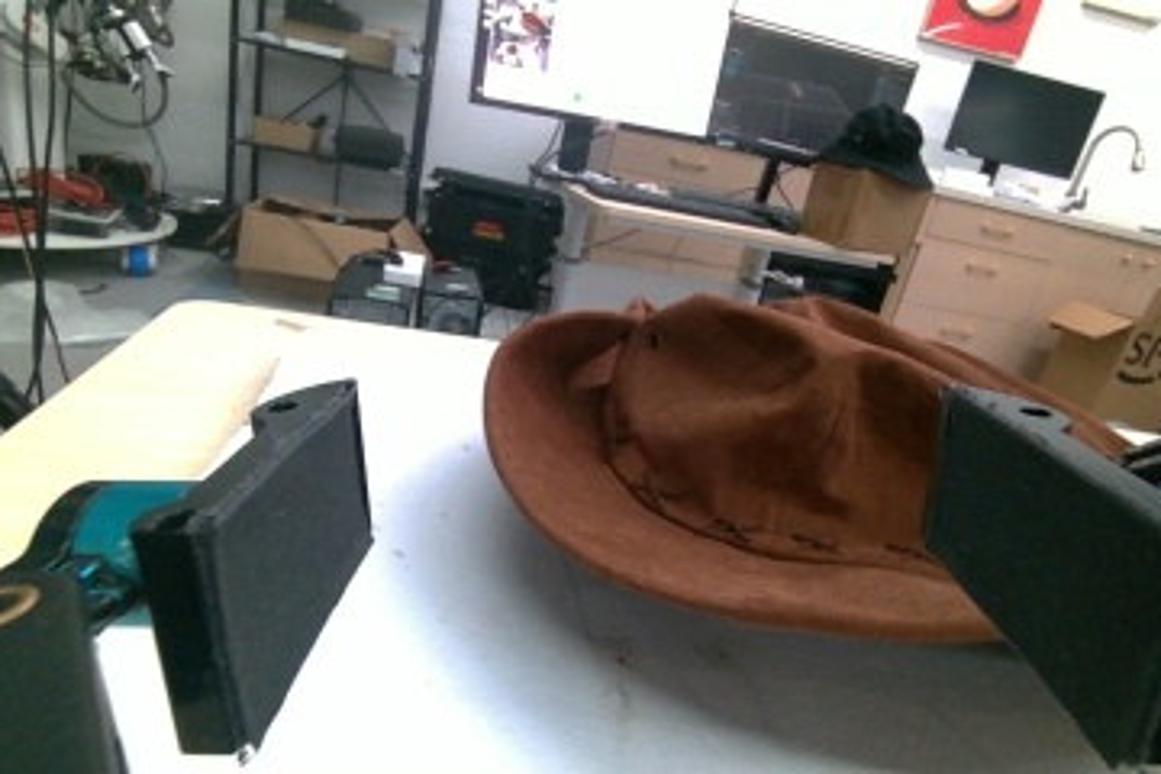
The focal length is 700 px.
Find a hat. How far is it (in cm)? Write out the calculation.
Pixel: (878, 143)
Opposite edges: (876, 169), (893, 110)
Span in pixels = sqrt((893 - 876)**2 + (169 - 110)**2) = 61 px
Real span ~ 15.5 cm
Depth = focal length * real span / span in pixels = 700 * 15.5 / 61 = 177.9 cm
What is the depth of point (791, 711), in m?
0.220
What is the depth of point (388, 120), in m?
3.329
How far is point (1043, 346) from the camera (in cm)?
317.6
